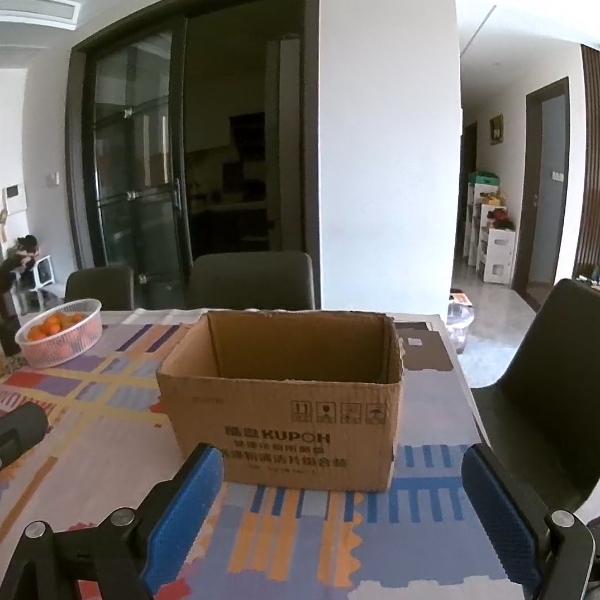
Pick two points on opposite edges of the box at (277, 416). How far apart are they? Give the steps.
Physical size ≈ 20.5 cm
Opposite edges: (274, 487), (283, 310)
Size in the image = √((283 − 274)² + (487 − 310)²) = 177 px
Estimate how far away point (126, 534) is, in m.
0.061
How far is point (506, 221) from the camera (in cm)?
321.6
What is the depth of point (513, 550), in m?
0.069
